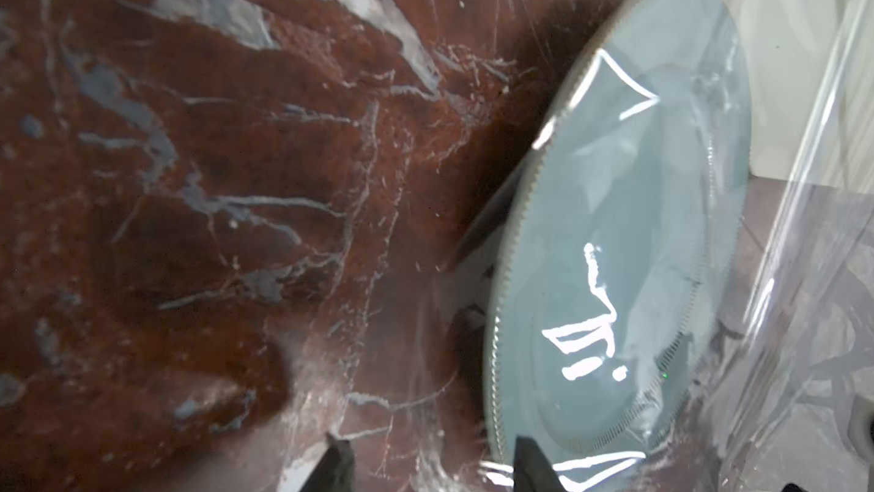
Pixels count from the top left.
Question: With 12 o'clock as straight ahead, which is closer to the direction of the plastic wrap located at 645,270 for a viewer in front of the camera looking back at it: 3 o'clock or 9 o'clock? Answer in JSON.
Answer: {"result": "9 o'clock"}

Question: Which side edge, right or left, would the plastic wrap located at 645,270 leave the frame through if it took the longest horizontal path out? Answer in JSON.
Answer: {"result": "left"}

